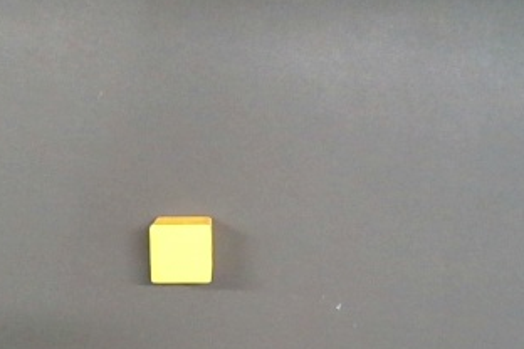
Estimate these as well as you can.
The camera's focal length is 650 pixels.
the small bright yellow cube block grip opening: 52 millimetres
